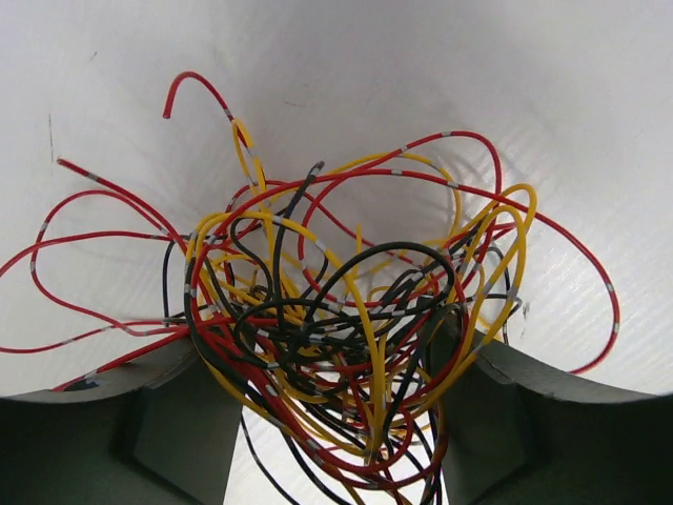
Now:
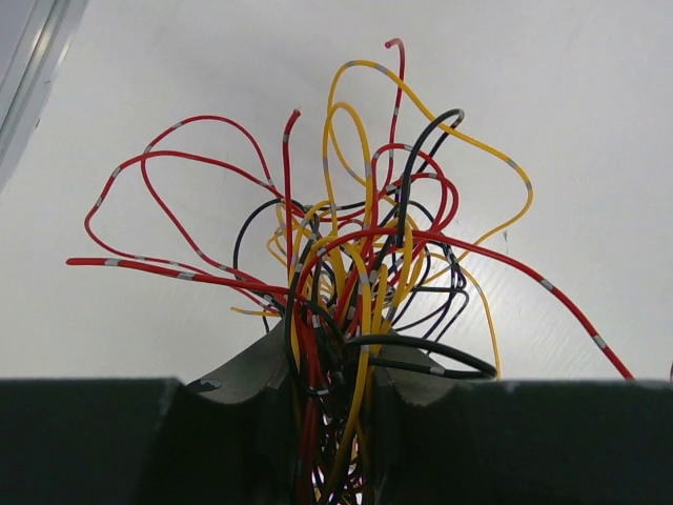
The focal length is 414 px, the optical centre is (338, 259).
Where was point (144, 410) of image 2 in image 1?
on the gripper
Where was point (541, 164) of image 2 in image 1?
[626, 209]
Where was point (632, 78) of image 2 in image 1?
out of view
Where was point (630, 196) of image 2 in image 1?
out of view
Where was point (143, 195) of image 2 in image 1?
out of view
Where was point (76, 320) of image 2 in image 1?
out of view
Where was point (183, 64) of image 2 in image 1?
out of view
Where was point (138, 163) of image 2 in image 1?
out of view
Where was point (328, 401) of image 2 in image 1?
moved
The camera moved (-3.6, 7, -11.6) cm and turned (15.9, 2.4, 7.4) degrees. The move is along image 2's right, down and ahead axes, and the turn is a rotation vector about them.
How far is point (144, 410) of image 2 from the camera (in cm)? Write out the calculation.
Match in image 1: it moves with the camera, so can't triangulate
Depth ~ 3.2 cm
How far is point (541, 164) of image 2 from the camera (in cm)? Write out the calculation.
Match in image 1: (626, 209)
Lens distortion: small
With the camera's turn undone = (626, 209) rotated by (-15.9, -2.4, -7.4) degrees = (598, 290)
Disparity in y = 290 - 164 = 126 px
Pixels from centre = 290 - 259 = 31 px
Depth = (focal length * move down - pixels from centre * move ahead) / disparity = (414 * 7 - 31 * (-11.6)) / 126 = (2898 - (-359.6)) / 126 = 3257.6 / 126 = 25.9 cm
